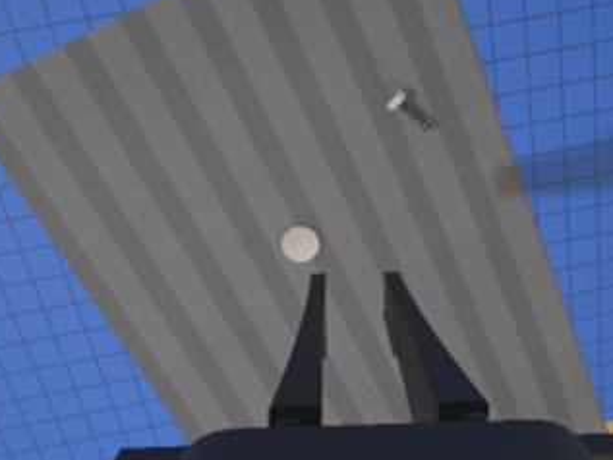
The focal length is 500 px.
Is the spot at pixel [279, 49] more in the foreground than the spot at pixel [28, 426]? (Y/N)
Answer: Y
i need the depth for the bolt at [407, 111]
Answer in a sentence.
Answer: Along the camera's viewing axis, the bolt at [407, 111] is 26.4 cm out.
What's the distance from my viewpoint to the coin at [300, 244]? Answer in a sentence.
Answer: The coin at [300, 244] is at a depth of 29.2 cm.
